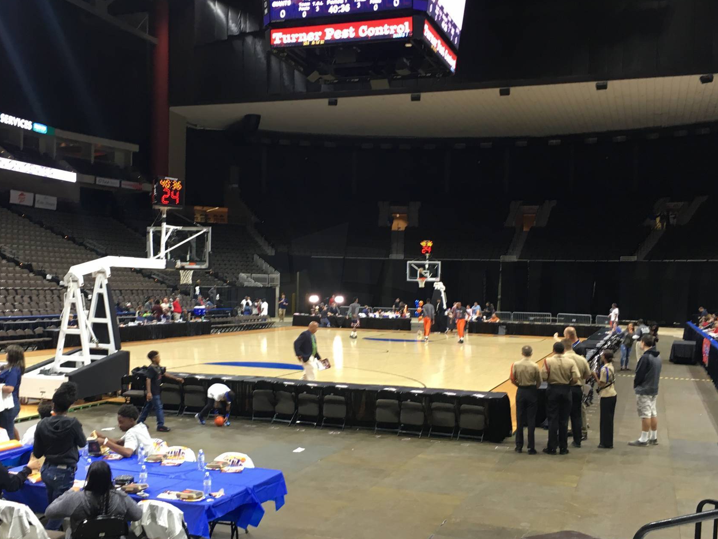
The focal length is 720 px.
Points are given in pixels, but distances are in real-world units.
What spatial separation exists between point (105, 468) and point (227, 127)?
128 feet

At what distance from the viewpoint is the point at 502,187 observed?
146ft

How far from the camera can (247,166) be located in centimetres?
4500

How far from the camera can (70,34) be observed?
33.5 meters

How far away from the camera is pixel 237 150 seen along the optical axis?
44.6 metres

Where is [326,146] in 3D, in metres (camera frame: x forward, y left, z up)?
(46.19, 2.09, 7.82)

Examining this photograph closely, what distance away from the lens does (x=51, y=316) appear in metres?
23.0

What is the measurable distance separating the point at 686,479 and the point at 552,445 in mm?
1933

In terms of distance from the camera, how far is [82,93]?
113ft

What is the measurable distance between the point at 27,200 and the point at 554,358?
29772 millimetres

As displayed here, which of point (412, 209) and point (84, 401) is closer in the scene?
point (84, 401)

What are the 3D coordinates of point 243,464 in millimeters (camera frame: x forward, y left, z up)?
(6820, 1115, -1888)

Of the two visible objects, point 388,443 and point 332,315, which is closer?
point 388,443

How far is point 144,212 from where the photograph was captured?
39652mm

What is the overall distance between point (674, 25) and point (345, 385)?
2359 centimetres

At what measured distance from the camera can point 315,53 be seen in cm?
1650

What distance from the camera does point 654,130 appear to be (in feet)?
135

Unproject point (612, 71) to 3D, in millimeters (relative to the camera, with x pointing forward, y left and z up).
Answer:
(29921, -10170, 7951)

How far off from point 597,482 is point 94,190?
112 ft

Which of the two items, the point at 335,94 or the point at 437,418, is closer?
the point at 437,418

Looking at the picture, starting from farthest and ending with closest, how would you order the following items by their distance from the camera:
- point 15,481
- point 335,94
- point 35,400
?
1. point 335,94
2. point 35,400
3. point 15,481

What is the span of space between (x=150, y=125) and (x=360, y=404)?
30005mm

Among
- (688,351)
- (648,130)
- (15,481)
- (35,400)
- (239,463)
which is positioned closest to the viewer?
(15,481)
